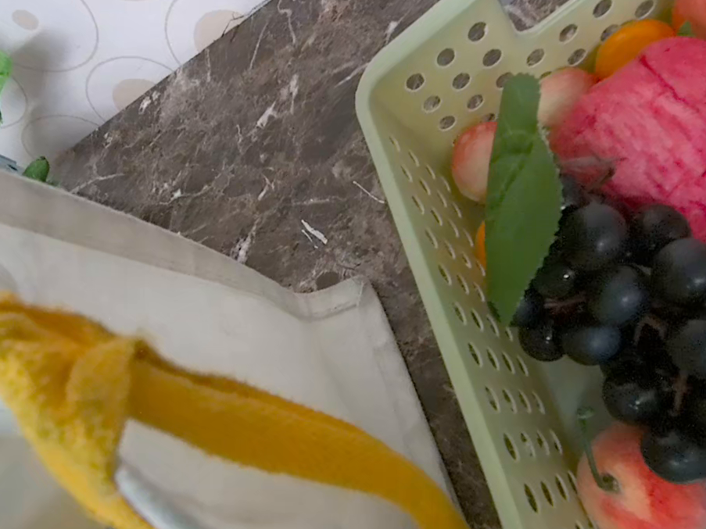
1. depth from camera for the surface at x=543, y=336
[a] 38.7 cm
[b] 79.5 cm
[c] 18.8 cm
[c]
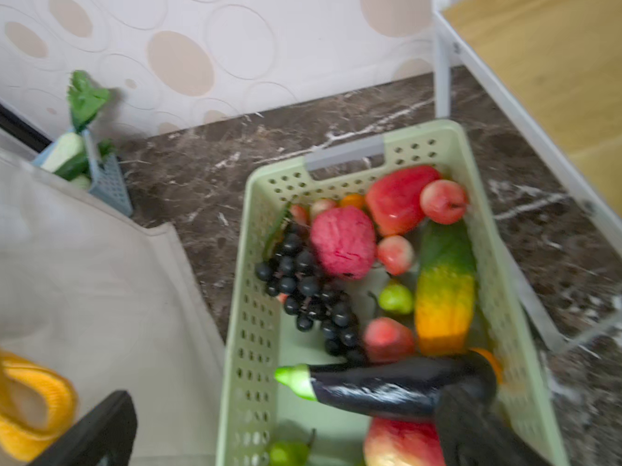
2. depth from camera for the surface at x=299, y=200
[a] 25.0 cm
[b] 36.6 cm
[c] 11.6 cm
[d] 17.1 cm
[b]
